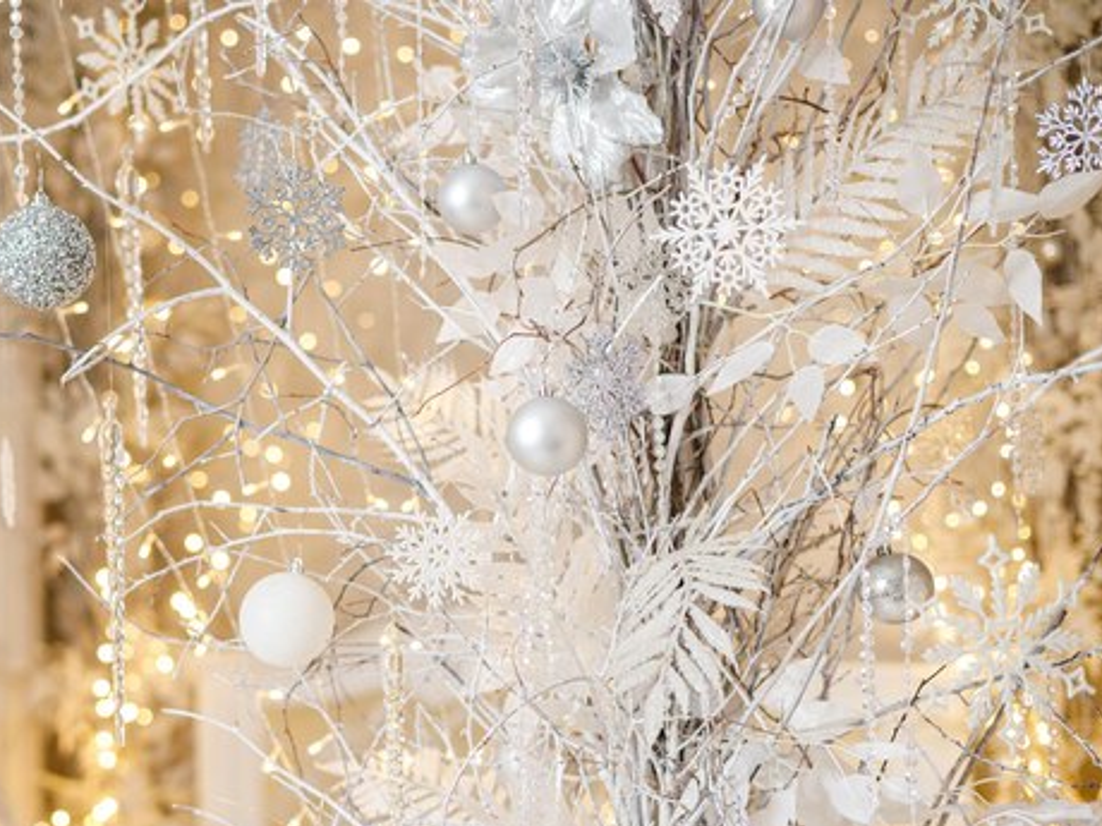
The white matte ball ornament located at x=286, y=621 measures 0.06 m across.
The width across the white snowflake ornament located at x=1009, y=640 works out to 0.10 m.
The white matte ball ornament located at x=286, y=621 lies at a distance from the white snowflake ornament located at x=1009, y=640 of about 0.46 m.
